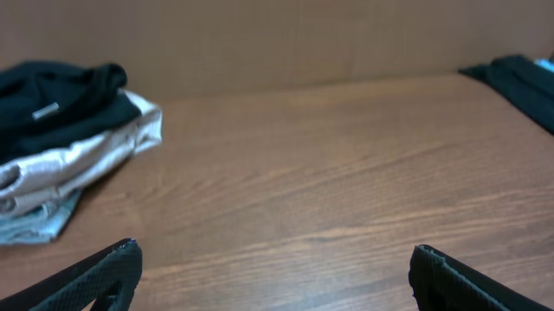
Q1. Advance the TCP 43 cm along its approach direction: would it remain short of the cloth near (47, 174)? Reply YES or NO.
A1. NO

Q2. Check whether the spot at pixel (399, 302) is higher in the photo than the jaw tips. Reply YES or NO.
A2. NO

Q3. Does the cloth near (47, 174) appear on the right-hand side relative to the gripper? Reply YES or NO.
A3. NO

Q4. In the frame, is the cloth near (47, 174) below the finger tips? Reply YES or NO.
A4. NO

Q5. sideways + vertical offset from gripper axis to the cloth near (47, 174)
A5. 23.3 cm left, 6.8 cm down

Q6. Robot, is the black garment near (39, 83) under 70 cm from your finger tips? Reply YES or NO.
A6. YES

